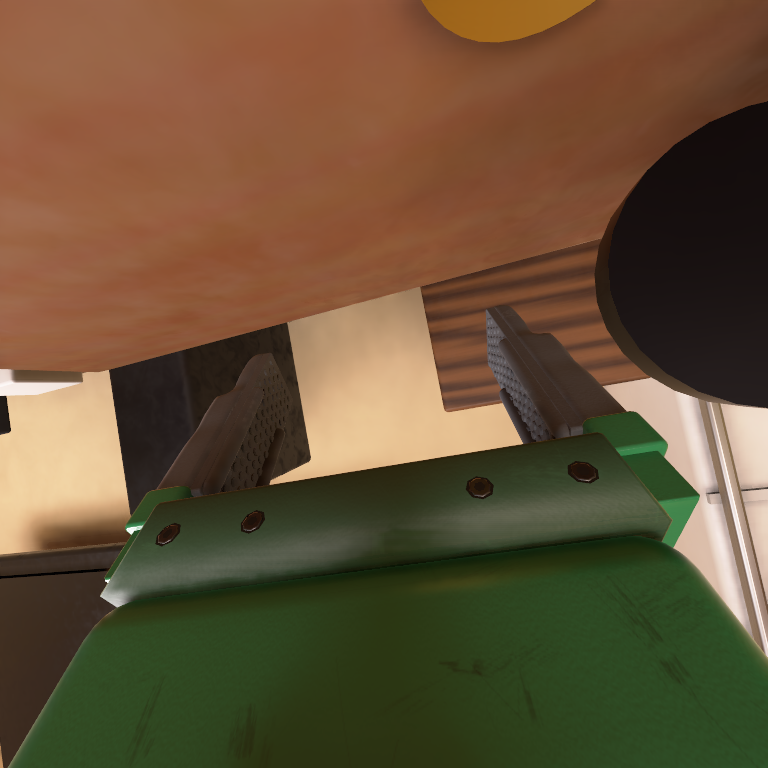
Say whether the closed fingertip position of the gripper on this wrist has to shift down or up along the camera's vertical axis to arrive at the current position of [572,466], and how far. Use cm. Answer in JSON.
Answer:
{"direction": "down", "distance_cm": 2.7}

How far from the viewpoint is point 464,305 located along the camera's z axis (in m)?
0.75

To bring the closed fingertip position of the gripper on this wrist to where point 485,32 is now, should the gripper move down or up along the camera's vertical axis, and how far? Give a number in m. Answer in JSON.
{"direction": "up", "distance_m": 0.088}

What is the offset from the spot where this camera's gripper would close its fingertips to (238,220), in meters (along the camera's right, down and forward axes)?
(-0.074, -0.073, 0.020)

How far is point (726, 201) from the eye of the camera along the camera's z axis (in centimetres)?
10.0

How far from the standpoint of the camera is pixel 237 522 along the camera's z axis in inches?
2.55

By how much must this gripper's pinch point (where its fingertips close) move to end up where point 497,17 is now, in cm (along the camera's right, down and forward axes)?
(3.2, -8.8, -6.2)

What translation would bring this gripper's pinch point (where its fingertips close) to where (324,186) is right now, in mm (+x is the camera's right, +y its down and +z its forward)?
(-27, -82, 6)

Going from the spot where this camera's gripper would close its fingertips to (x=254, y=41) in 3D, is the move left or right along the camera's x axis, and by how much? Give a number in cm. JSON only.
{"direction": "left", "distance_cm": 3.5}

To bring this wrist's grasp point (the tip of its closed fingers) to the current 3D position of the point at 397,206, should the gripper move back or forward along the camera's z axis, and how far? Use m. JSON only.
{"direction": "forward", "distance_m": 0.034}

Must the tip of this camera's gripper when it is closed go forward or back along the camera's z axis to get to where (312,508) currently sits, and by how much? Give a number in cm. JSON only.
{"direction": "back", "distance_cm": 8.9}

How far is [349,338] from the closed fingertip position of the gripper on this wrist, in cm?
116.8

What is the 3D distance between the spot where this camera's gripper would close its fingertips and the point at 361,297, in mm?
198

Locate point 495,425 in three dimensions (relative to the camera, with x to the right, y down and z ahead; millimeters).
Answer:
(390, 145, 1168)

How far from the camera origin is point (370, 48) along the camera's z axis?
0.10 meters

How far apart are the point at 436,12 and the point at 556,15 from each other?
36 millimetres

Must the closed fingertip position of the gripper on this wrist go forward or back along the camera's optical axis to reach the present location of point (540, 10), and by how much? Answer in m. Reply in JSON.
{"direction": "back", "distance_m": 0.061}

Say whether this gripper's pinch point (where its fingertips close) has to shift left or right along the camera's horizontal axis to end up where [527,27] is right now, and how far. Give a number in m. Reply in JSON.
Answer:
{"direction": "right", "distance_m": 0.042}
